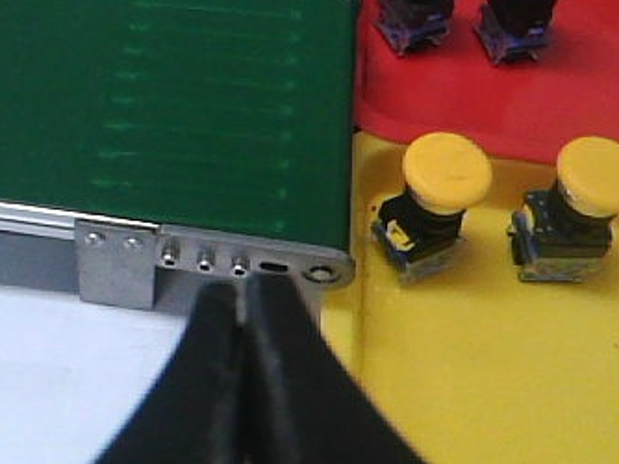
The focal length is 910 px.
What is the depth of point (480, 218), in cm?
46.3
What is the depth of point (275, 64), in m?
0.42
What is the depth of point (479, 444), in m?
0.39
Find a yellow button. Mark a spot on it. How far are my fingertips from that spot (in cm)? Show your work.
Where the fingertips would meet: pixel (264, 351), depth ~ 11.7 cm
Yellow button: pixel (445, 167), depth ~ 38.8 cm
Ahead = object depth - fingertip depth = 38.8 - 11.7 = 27.1 cm
Right of the fingertips ~ 8.4 cm
Down from the fingertips ~ -0.4 cm
Straight-line distance = sqrt(ahead**2 + right**2 + down**2) = sqrt(27.1**2 + 8.4**2 + (-0.4)**2) = 28.4 cm
